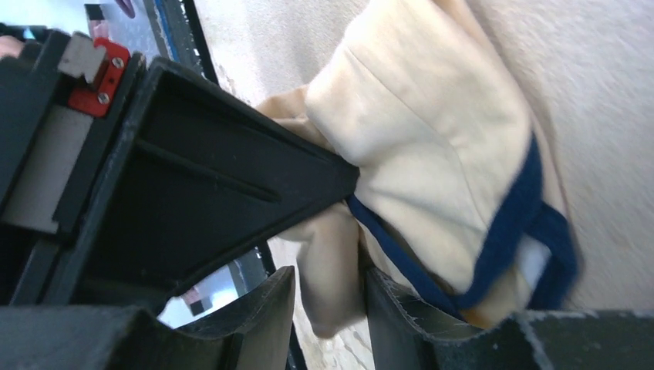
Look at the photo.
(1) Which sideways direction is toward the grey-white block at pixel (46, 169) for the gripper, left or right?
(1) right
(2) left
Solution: (2)
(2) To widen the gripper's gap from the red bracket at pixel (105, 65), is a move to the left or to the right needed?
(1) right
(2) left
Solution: (1)
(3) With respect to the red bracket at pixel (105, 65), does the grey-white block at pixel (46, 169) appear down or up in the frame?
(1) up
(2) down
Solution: (2)
